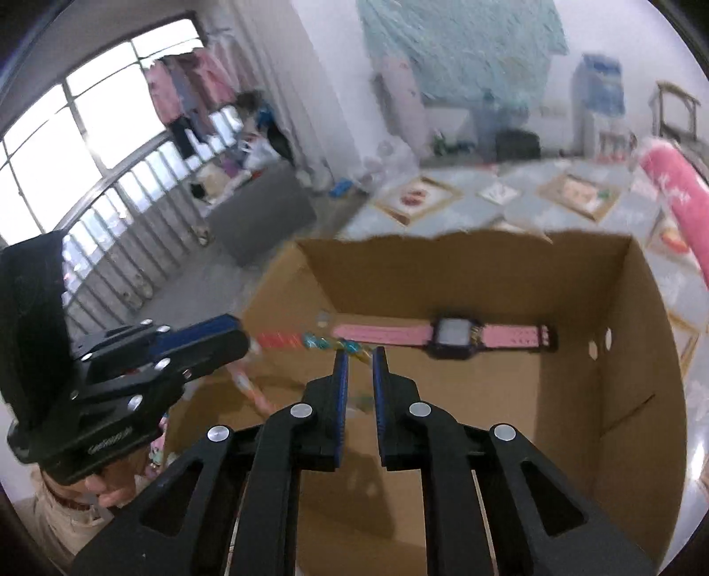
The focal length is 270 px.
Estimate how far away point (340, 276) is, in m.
0.257
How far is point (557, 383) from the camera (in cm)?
17.2
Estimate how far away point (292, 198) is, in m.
1.387
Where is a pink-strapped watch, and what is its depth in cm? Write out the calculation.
Position in the image: (449, 339)
Edges: (445, 317), (445, 359)
Size in pixels = 359 − 317 = 42 px
Real size ≈ 3.7 cm
Distance from the camera = focal length × real size / size in pixels = 270 × 3.7 / 42 = 23.8 cm
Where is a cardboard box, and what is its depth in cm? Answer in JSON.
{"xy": [363, 523], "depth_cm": 15.4}
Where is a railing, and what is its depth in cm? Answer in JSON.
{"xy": [134, 228], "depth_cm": 164.6}
